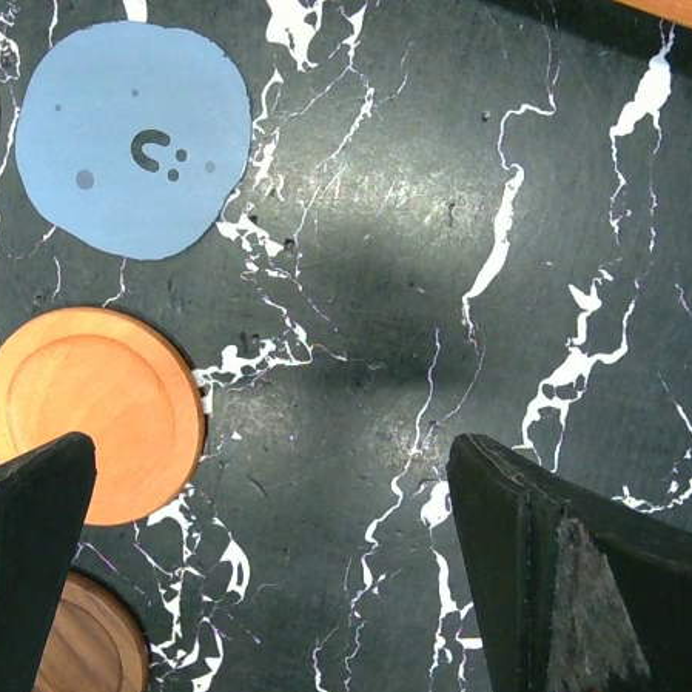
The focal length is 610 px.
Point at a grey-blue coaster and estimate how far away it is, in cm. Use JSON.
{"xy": [133, 139], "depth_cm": 22.0}
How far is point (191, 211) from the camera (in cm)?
22.4
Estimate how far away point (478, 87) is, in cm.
20.7
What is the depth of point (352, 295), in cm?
22.6
